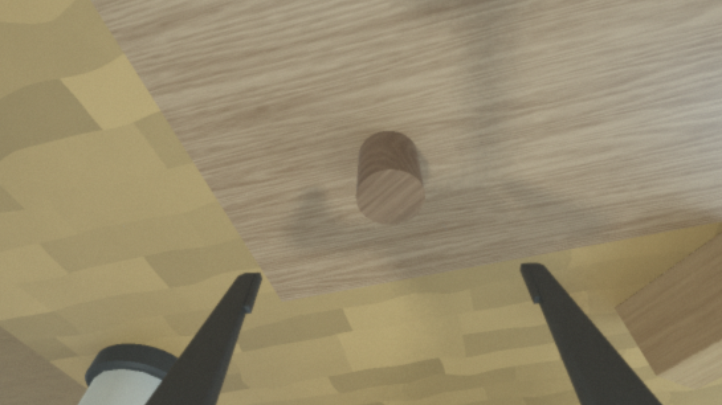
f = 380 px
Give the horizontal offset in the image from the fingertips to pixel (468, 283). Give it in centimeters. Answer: 7 centimeters right
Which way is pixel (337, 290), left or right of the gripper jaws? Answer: left
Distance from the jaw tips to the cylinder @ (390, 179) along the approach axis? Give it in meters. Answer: 0.06 meters
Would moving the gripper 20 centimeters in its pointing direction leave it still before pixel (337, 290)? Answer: no
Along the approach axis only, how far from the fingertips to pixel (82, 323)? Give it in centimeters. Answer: 11 centimeters
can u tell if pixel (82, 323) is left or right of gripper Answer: left
